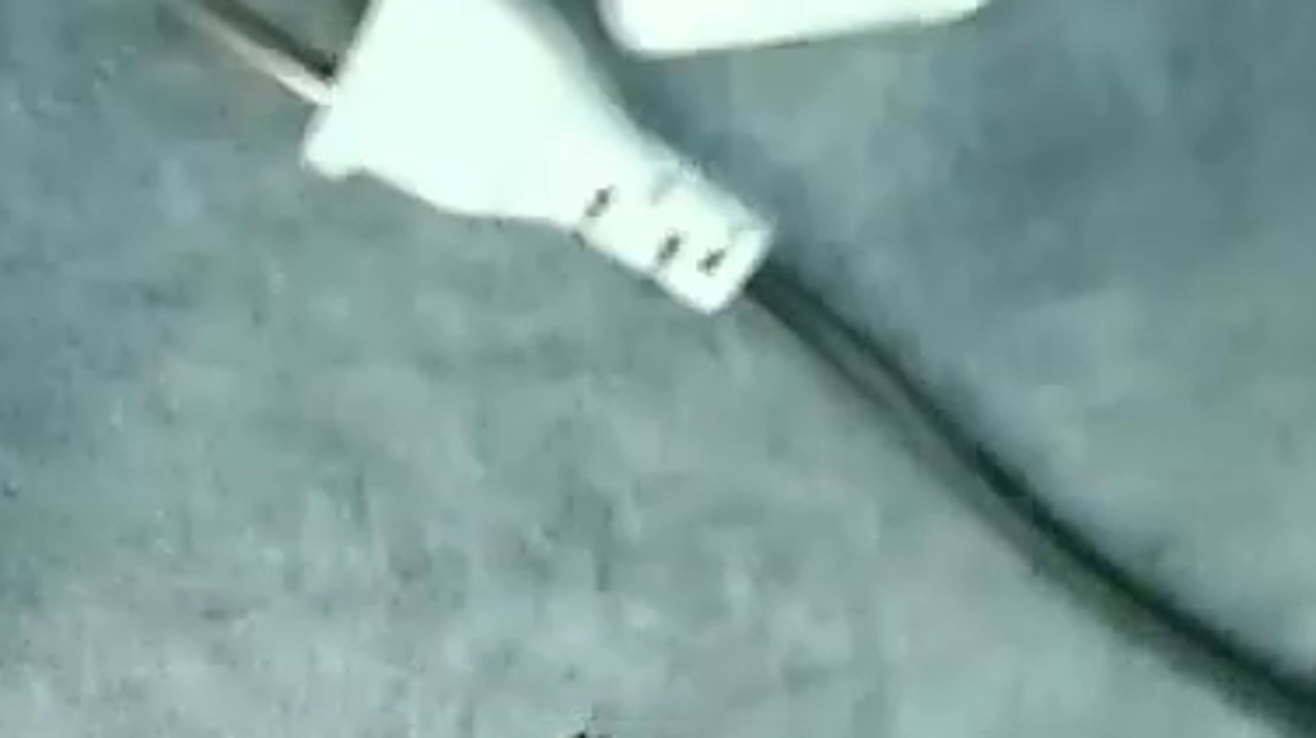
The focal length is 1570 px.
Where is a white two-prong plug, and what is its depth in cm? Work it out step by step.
Location: (460, 96)
Edges: (387, 179), (559, 19)
Apparent span = sqrt((559 - 387)^2 + (179 - 19)^2) = 235 px
Real span ≈ 2.0 cm
Depth = focal length * real span / apparent span = 1570 * 2.0 / 235 = 13.4 cm
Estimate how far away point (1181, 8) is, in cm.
12.6
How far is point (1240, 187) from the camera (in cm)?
13.1
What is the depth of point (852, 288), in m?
0.142
